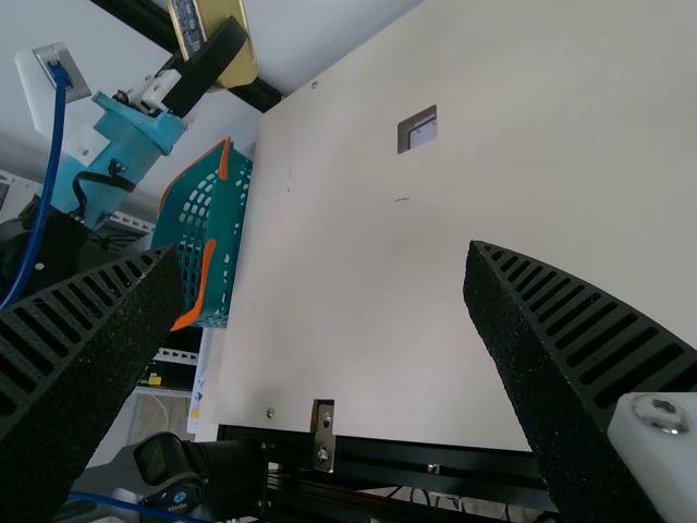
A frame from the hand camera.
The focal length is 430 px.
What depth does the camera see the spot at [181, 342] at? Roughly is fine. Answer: 1.41 metres.
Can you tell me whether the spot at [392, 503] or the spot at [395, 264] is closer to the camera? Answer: The spot at [392, 503].
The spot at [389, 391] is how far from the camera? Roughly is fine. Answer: 0.47 metres.
